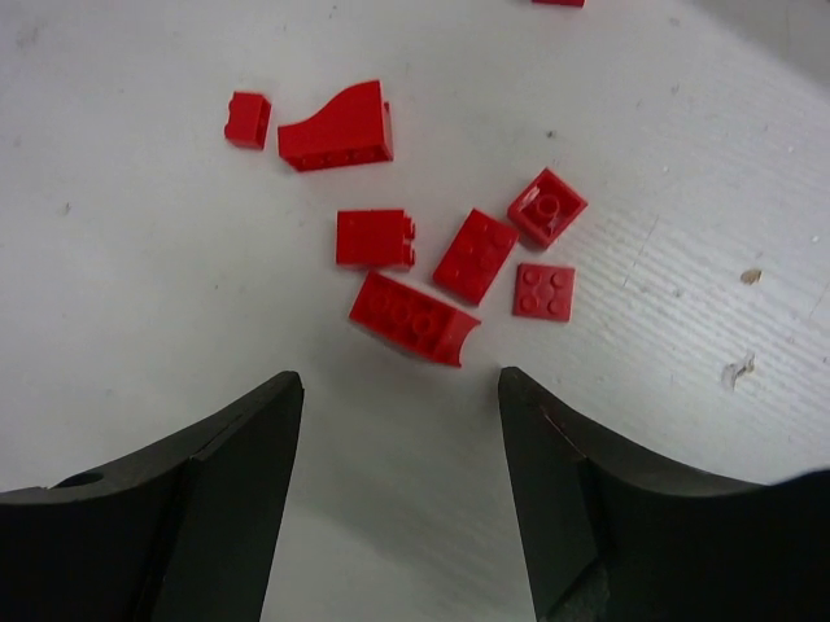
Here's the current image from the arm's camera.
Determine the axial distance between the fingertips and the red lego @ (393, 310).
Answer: Approximately 1.4 cm
